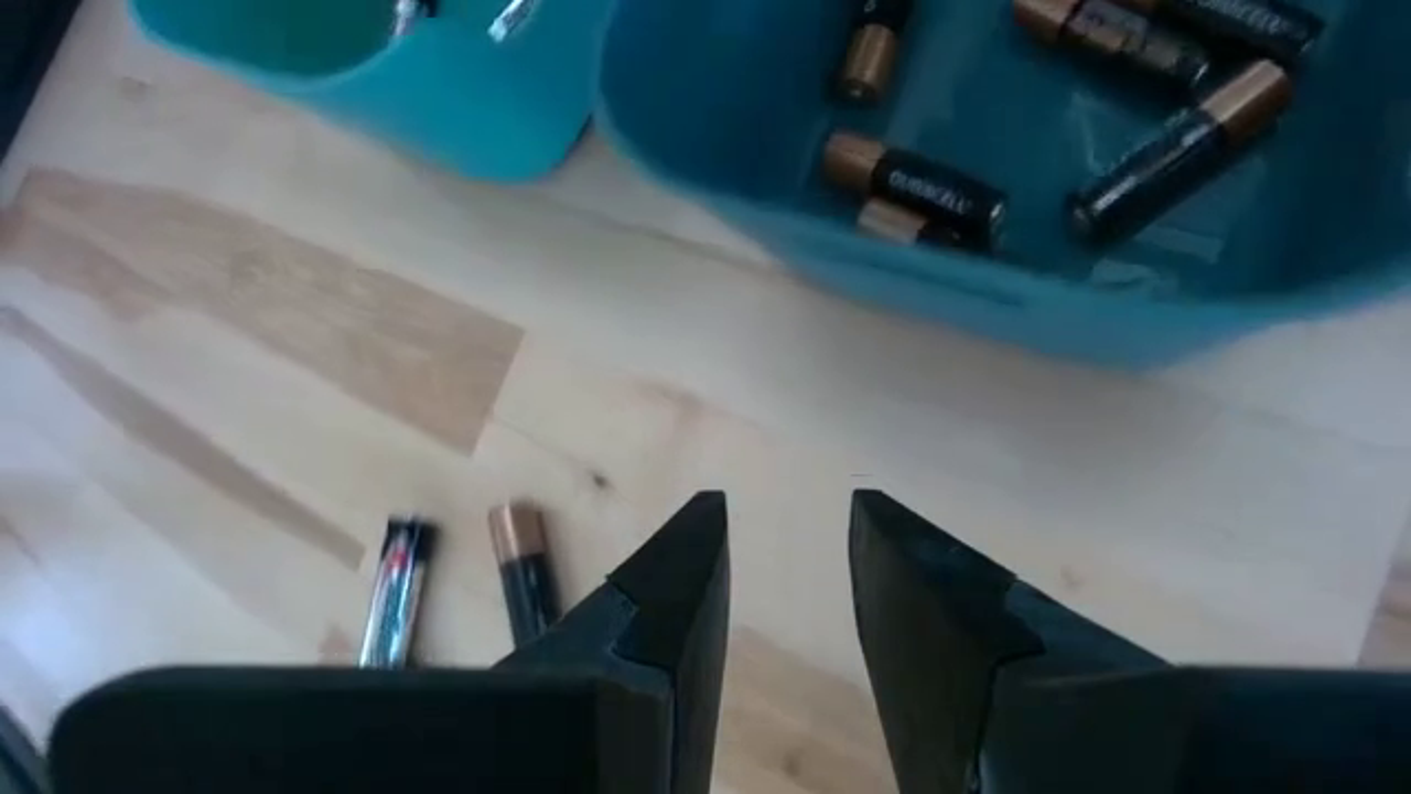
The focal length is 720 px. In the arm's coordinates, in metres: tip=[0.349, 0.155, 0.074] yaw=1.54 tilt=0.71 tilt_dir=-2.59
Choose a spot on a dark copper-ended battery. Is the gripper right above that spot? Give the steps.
Dark copper-ended battery: pixel (894, 175)
Where the gripper would land: (891, 541)
Error right in the picture ≈ 0.007 m
Error up in the picture ≈ 0.092 m
Picture right, in the arm's axes = (cos(yaw), sin(yaw)) = (cos(1.54), sin(1.54)) = (0.031, 1.000)
Picture up, in the arm's axes = (-sin(yaw), cos(yaw)) = (-1.000, 0.031)
Move = error right × picture right + error up × picture up = 0.007 × (0.031, 1.000) + 0.092 × (-1.000, 0.031) = (-0.092, 0.010) m
Target = tip + move = (0.349, 0.155) + (-0.092, 0.010) = (0.257, 0.165) m
Distance to move = √((-0.092)² + 0.010²) = 0.093 m
Lined up (within 0.02 m)? 0.093 ≥ 0.02, so no
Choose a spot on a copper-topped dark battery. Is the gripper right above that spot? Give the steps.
Copper-topped dark battery: pixel (1207, 133)
Where the gripper would land: (891, 541)
Error right in the picture ≈ 0.076 m
Error up in the picture ≈ 0.089 m
Picture right, in the arm's axes = (cos(yaw), sin(yaw)) = (cos(1.54), sin(1.54)) = (0.031, 1.000)
Picture up, in the arm's axes = (-sin(yaw), cos(yaw)) = (-1.000, 0.031)
Move = error right × picture right + error up × picture up = 0.076 × (0.031, 1.000) + 0.089 × (-1.000, 0.031) = (-0.087, 0.079) m
Target = tip + move = (0.349, 0.155) + (-0.087, 0.079) = (0.262, 0.234) m
Distance to move = √((-0.087)² + 0.079²) = 0.118 m
Lined up (within 0.02 m)? 0.118 ≥ 0.02, so no
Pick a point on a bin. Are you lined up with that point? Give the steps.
Bin: pixel (477, 100)
Where the gripper would land: (891, 541)
Error right in the picture ≈ -0.099 m
Error up in the picture ≈ 0.121 m
Picture right, in the arm's axes = (cos(yaw), sin(yaw)) = (cos(1.54), sin(1.54)) = (0.031, 1.000)
Picture up, in the arm's axes = (-sin(yaw), cos(yaw)) = (-1.000, 0.031)
Move = error right × picture right + error up × picture up = -0.099 × (0.031, 1.000) + 0.121 × (-1.000, 0.031) = (-0.124, -0.095) m
Target = tip + move = (0.349, 0.155) + (-0.124, -0.095) = (0.225, 0.060) m
Distance to move = √((-0.124)² + (-0.095)²) = 0.156 m
Lined up (within 0.02 m)? 0.156 ≥ 0.02, so no
